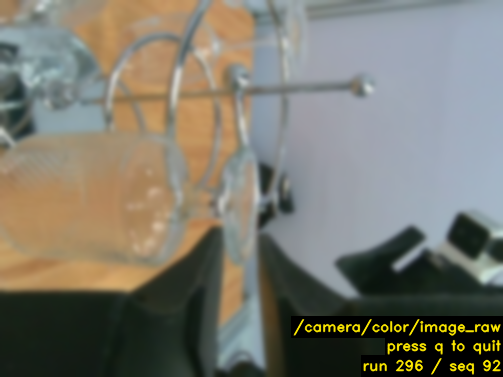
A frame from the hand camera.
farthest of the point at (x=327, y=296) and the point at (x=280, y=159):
point at (x=280, y=159)
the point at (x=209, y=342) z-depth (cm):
9
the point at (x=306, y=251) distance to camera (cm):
87
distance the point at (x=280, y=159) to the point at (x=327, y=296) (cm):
23
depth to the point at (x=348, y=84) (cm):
21
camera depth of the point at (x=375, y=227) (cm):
80
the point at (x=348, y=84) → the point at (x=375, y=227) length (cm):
65
